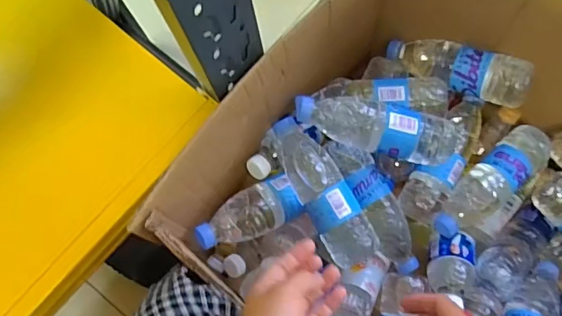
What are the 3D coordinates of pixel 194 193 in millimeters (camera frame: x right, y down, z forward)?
(-103, 44, 606)

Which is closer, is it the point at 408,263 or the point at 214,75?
the point at 214,75

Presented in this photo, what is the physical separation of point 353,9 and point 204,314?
0.414m

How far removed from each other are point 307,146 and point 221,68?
0.577 ft

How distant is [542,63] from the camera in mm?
653

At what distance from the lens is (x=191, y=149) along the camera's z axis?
1.797ft

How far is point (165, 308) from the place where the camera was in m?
0.416

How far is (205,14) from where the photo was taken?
0.440 m

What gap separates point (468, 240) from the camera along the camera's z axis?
643mm

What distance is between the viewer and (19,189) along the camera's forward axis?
693mm

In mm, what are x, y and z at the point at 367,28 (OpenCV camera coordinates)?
(124, -181, 699)

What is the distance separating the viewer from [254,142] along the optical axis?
0.685 m

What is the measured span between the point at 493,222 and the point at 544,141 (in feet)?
0.443

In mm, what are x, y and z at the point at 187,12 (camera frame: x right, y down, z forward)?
(-75, -118, 419)

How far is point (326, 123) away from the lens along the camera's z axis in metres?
0.647

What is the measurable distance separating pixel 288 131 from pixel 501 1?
31.4cm

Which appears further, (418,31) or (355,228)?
(418,31)

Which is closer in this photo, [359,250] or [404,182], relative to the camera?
[359,250]

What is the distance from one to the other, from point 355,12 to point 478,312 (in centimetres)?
42.2

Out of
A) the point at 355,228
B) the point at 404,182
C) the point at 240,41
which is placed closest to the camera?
the point at 240,41

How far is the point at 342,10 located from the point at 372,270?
341 millimetres

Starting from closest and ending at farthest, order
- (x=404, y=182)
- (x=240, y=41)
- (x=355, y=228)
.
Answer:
(x=240, y=41)
(x=355, y=228)
(x=404, y=182)

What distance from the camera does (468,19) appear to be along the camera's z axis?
2.163 feet
